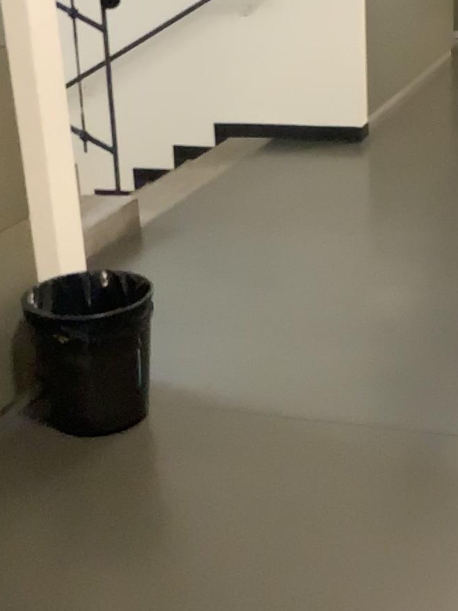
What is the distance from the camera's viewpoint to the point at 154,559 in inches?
105

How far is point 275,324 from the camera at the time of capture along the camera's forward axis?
4.01 metres

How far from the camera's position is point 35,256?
3.43 m

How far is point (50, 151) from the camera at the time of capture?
133 inches

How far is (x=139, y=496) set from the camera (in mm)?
2958

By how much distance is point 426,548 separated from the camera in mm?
2634

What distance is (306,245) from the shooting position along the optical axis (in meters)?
4.79

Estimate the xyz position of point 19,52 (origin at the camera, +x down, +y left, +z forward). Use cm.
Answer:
(-73, 60, 324)

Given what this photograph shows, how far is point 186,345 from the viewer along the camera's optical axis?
12.7ft

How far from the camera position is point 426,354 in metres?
3.67
